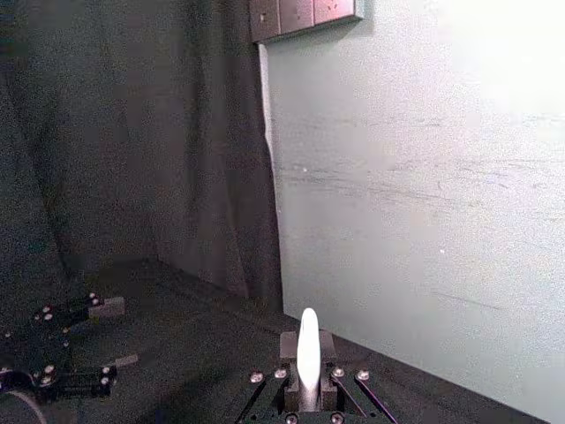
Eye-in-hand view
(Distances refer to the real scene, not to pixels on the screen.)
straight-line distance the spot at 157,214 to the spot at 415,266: 587 millimeters
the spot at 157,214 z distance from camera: 819 millimeters
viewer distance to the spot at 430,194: 656 millimeters
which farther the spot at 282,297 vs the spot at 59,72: The spot at 282,297
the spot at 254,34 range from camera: 778 millimeters
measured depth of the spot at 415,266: 710 millimeters
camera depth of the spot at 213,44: 771 millimeters
